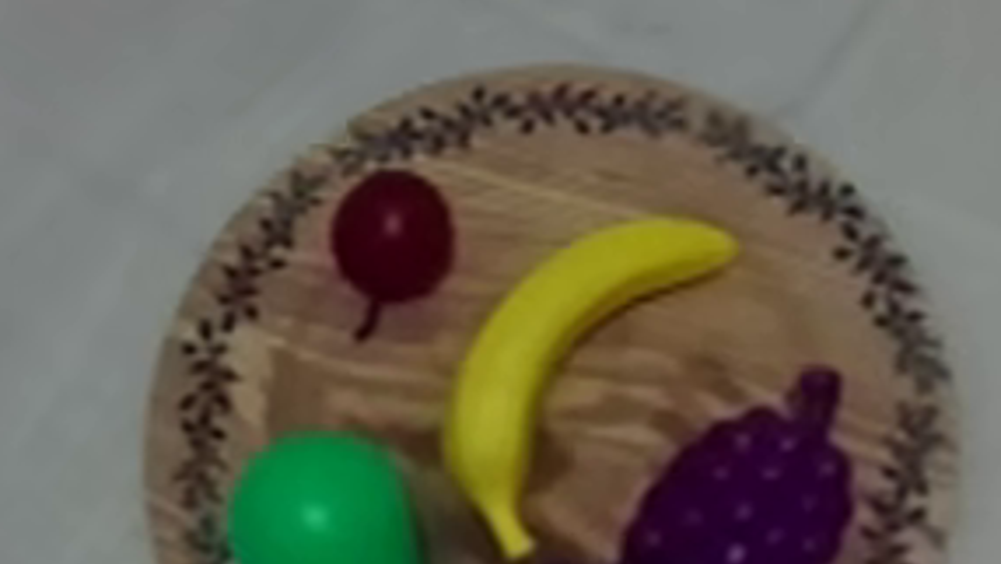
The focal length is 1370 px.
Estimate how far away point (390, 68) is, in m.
0.57
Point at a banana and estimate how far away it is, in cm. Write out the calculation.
Position in the image: (568, 327)
Opposite edges: (465, 498), (656, 217)
Size in pixels = √((656 - 465)² + (498 - 217)²) = 340 px
True size ≈ 12.6 cm
Distance = focal length × true size / size in pixels = 1370 × 12.6 / 340 = 50.8 cm
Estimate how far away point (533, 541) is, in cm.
49.4
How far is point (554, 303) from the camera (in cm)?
49.4
